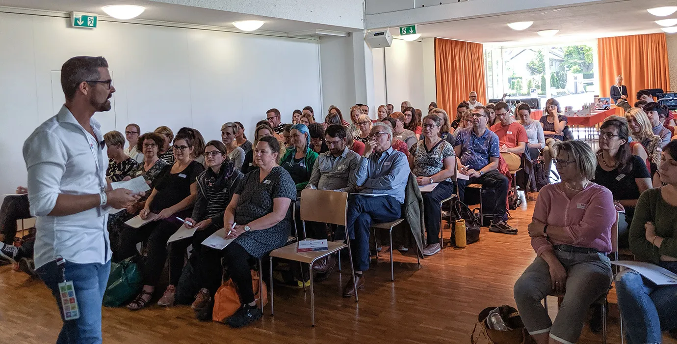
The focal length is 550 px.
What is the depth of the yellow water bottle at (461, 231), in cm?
499.6
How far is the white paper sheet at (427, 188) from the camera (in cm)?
476.2
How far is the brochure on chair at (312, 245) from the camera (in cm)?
364.3
